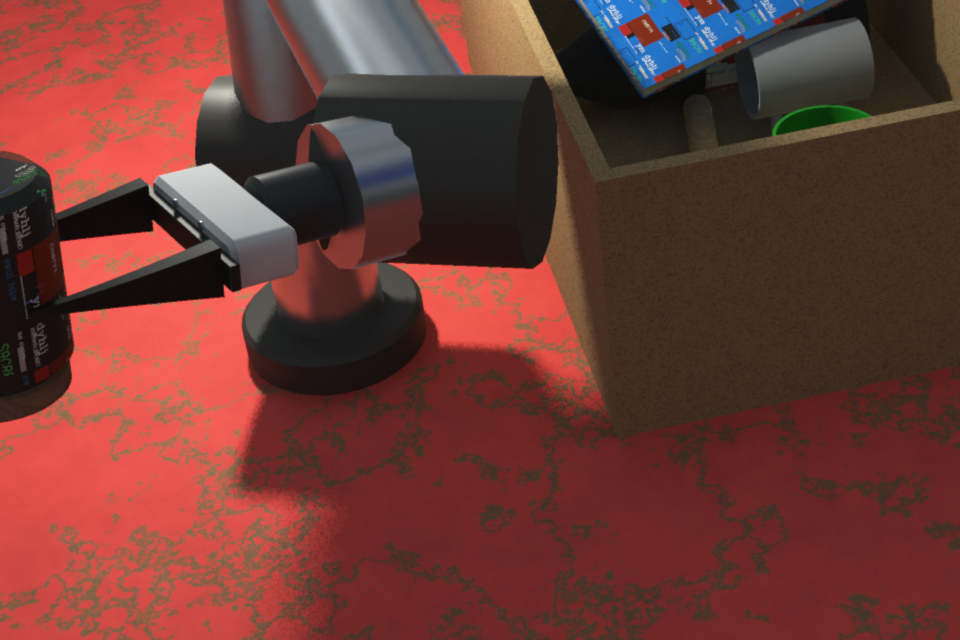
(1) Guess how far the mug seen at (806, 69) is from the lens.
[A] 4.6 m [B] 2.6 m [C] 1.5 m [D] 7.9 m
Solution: [C] 1.5 m
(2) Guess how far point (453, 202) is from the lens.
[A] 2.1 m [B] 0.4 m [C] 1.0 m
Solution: [C] 1.0 m
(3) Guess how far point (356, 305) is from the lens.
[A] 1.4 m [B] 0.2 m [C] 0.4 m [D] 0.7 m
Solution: [A] 1.4 m
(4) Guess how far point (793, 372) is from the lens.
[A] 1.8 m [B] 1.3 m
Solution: [B] 1.3 m
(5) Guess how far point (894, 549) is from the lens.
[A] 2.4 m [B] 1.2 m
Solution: [B] 1.2 m
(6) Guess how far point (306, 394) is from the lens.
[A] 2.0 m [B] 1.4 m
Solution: [B] 1.4 m
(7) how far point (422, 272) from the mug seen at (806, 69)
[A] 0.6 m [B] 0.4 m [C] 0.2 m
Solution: [B] 0.4 m
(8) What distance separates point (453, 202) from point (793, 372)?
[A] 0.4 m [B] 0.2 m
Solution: [A] 0.4 m
